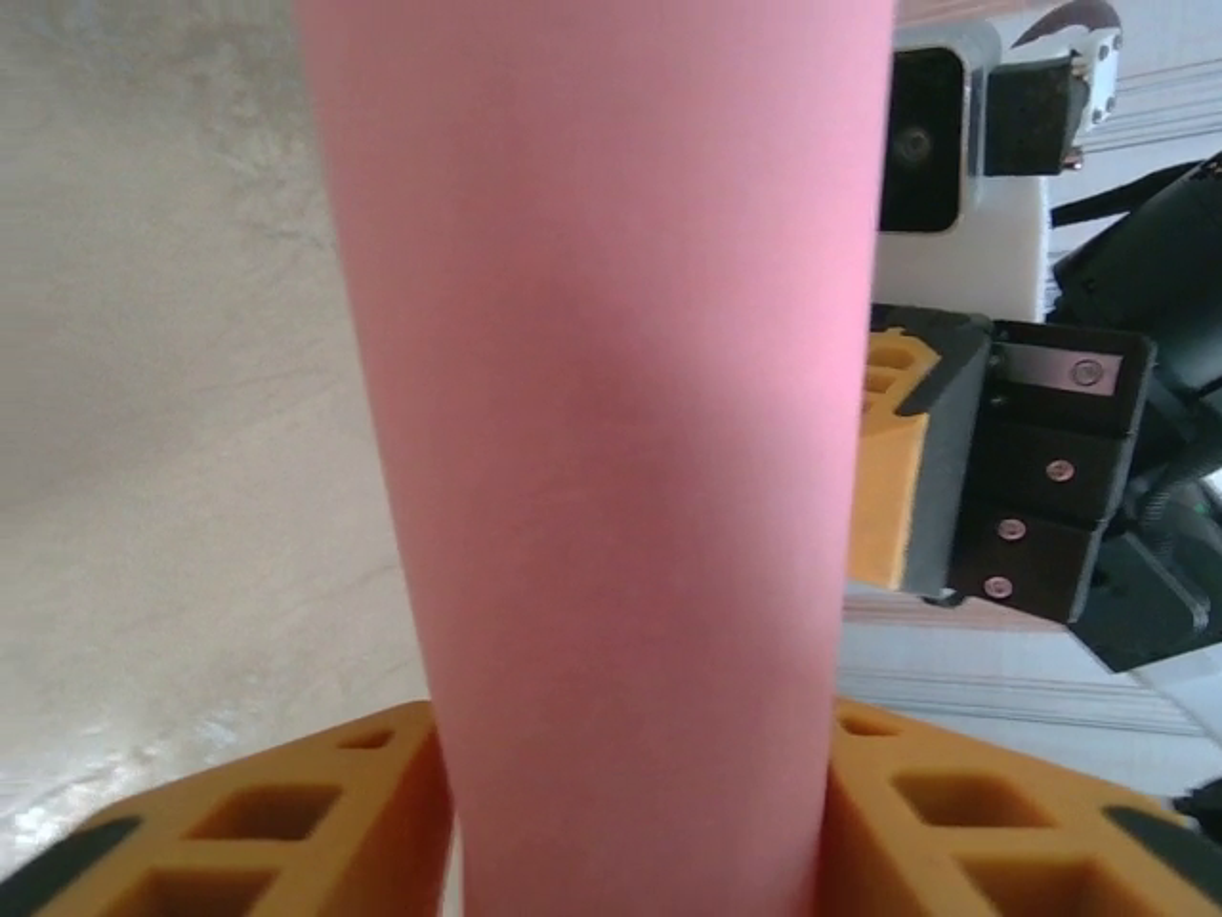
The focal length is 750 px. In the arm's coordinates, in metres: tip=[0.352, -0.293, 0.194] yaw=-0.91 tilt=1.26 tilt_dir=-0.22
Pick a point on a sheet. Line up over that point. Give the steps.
Sheet: pixel (611, 383)
Spot straight below the gripper: left of the image
Gap right in the image ≈ -0.046 m, after correcting for the viewing angle (in raw pixels, the point is right of the landing spot)
Gap up in the image ≈ 0.030 m
Image right, in the arm's axes = (cos(yaw), sin(yaw)) = (cos(-0.91), sin(-0.91)) = (0.614, -0.790)
Image up, in the arm's axes = (-sin(yaw), cos(yaw)) = (0.790, 0.614)
Move = gap right × image right + gap up × image up = -0.046 × (0.614, -0.790) + 0.030 × (0.790, 0.614) = (-0.005, 0.055) m
New position = tip + move = (0.352, -0.293) + (-0.005, 0.055) = (0.347, -0.238) m
Length of the move = √((-0.005)² + 0.055²) = 0.055 m
Lined up to begin with (within 0.02 m)? 0.055 ≥ 0.02, so no
